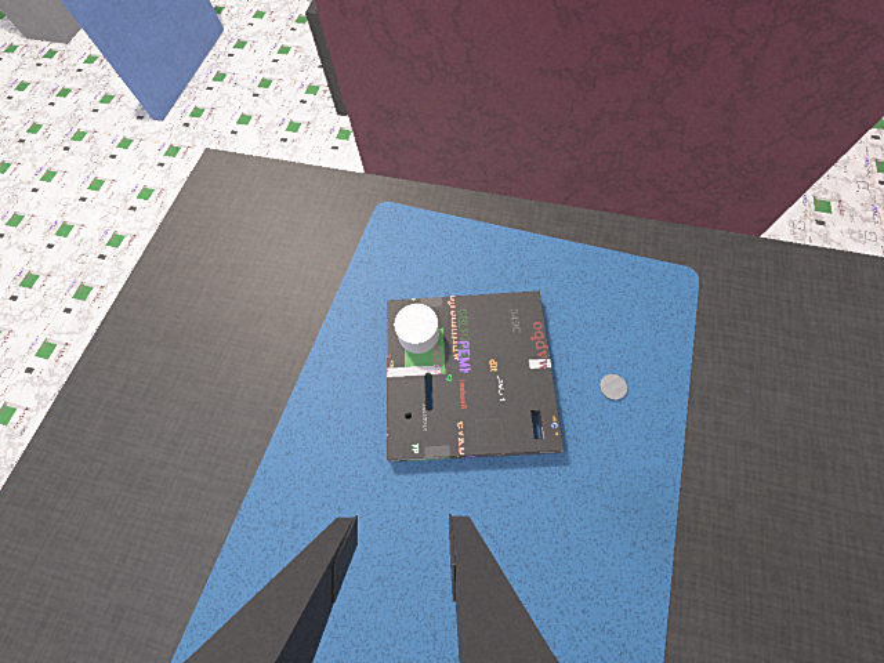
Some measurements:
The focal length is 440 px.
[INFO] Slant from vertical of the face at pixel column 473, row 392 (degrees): 90
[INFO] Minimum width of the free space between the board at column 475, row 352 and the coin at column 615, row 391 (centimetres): 3.7
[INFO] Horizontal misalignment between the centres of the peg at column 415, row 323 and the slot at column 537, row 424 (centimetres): 11.5
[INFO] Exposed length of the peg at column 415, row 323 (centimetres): 2.2
